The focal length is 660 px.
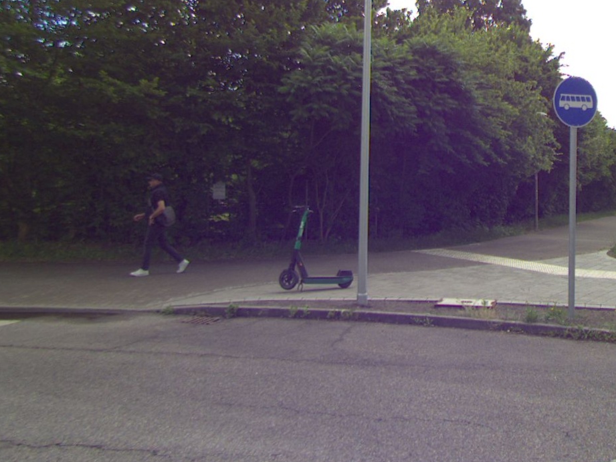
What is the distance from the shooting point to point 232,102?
14299 mm

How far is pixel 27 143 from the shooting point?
52.0 ft

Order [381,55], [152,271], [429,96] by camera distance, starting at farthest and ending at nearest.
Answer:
[429,96] > [381,55] > [152,271]

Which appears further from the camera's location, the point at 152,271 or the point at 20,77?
the point at 20,77

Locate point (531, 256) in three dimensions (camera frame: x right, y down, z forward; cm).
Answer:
(473, 54, 1357)

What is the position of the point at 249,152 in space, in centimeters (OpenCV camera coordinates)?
(-140, -191, 1722)

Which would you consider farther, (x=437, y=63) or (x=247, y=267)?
(x=437, y=63)

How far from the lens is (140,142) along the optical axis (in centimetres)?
1546

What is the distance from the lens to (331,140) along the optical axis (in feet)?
54.5

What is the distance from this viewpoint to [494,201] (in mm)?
22013

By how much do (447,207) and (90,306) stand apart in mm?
11218

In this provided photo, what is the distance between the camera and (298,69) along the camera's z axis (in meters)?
13.6

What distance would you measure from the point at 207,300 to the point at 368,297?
225 cm

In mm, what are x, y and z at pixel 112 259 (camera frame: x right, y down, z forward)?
(-3936, 521, 14715)

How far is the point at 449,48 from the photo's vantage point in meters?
15.7

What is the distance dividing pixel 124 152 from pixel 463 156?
764 cm

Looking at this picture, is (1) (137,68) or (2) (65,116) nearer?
(1) (137,68)

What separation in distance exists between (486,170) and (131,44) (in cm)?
1002

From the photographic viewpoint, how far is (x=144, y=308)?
958 cm

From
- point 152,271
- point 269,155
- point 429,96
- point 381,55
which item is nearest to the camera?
point 152,271

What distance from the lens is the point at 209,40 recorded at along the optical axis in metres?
14.4

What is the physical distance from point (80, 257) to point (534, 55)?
74.7 feet

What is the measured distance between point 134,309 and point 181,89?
629cm
